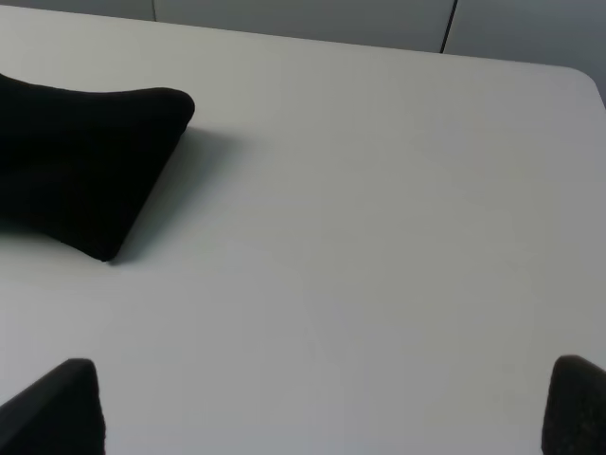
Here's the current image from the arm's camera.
Prompt: camera to the spot at (179, 394) distance pls
Tell me briefly.
Response: From where the picture was taken, the spot at (179, 394) is about 14.6 in away.

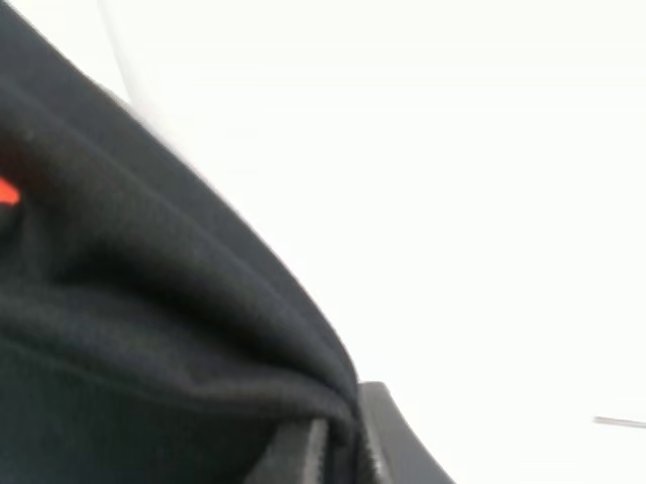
Prompt: camera to the spot at (278, 15) distance pls
Tell me briefly.
Response: From where the picture was taken, the spot at (278, 15) is about 15.6 in away.

